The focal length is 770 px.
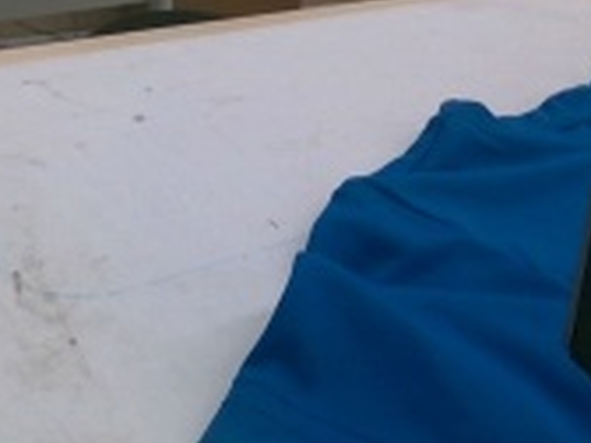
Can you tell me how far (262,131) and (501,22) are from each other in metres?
0.246

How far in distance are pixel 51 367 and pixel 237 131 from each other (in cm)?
16.0

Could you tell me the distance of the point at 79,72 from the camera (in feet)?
1.212

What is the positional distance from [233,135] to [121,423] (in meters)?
0.167

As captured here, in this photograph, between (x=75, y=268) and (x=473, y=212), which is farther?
(x=473, y=212)

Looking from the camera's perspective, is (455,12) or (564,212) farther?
(455,12)

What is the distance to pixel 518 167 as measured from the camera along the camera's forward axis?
0.295 m

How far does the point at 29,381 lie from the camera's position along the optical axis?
0.597 ft

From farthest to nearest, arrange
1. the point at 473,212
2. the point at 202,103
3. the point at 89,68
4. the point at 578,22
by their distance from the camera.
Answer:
1. the point at 578,22
2. the point at 89,68
3. the point at 202,103
4. the point at 473,212

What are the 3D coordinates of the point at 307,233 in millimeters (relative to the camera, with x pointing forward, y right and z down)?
(256, 3, 4)

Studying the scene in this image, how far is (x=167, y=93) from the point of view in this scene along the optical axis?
35.4cm

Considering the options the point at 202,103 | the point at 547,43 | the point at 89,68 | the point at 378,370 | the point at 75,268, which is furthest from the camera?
the point at 547,43

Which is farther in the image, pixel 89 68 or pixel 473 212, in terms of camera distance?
pixel 89 68

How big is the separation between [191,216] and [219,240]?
18mm

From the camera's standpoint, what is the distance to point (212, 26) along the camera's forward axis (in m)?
0.452

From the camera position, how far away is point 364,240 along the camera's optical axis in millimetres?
242

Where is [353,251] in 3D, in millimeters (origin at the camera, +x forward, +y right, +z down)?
(240, 17, 9)

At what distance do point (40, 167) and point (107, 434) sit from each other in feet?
0.462

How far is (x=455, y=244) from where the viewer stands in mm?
241

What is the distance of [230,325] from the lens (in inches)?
8.25

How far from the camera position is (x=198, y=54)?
40.7cm

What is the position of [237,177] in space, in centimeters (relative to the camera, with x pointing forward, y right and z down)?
(28.7, -2.3, -1.7)

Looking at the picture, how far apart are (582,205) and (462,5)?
28.8 centimetres
